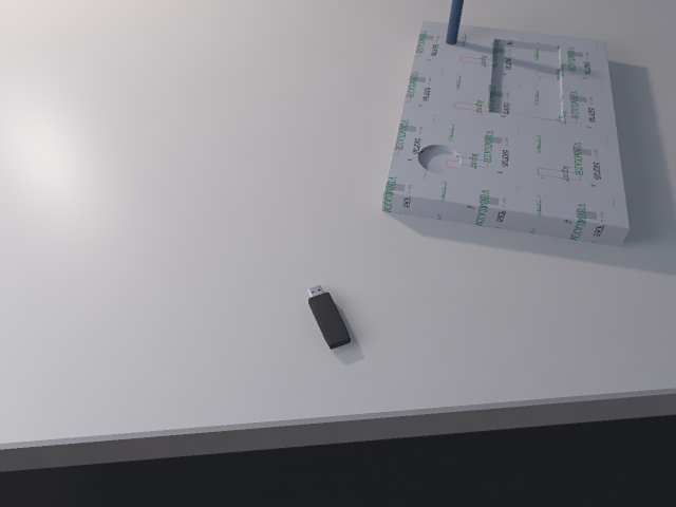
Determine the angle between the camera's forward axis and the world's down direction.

39°.

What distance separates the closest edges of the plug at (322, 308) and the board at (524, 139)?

0.07 metres.

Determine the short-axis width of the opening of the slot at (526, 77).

0.05 metres.

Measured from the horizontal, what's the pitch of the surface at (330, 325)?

0°.

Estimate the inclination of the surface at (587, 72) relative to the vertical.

90°.

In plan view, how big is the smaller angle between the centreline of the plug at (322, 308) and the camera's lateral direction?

68°.

